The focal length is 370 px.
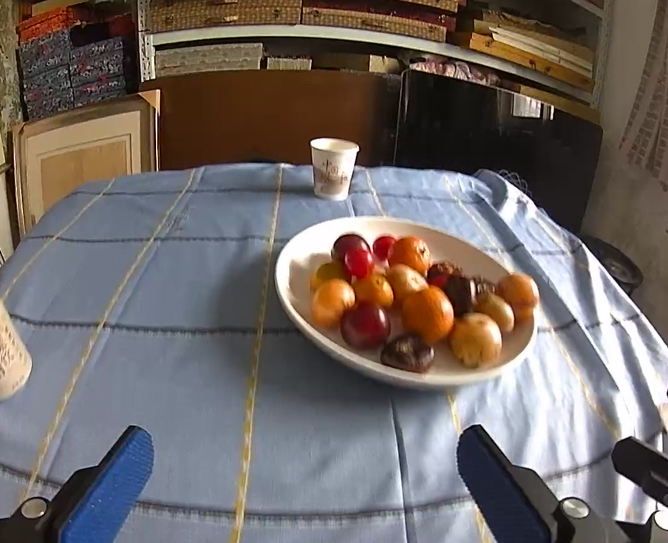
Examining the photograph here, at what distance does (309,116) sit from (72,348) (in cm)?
118.8

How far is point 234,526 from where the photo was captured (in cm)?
17.7

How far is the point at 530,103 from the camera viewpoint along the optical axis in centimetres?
121.8

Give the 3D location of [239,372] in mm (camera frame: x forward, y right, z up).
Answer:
(280, -74, -78)

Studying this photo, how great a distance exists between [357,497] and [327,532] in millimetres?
31

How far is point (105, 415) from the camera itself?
0.748ft

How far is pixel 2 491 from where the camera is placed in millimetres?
149

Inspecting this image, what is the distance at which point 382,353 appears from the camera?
0.906ft

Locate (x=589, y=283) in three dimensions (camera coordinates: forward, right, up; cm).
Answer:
(44.0, 36.2, -0.2)

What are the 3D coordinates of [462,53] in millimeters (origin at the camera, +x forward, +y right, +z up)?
(1222, 507, 863)

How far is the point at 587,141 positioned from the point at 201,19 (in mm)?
1575

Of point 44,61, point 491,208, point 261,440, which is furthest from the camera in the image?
point 44,61

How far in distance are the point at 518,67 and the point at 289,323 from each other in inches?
60.24

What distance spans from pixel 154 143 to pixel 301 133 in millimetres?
527

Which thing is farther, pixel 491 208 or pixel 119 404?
pixel 491 208

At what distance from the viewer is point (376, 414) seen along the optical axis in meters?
0.259

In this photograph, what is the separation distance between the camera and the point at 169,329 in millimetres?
310

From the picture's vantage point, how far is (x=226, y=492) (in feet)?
0.643

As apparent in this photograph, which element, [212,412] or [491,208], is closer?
[212,412]

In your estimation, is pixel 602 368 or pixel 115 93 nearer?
pixel 602 368

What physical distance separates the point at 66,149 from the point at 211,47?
0.650 m

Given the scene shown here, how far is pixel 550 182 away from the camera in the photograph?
1375 mm

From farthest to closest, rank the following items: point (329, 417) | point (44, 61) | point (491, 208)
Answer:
point (44, 61) > point (491, 208) > point (329, 417)
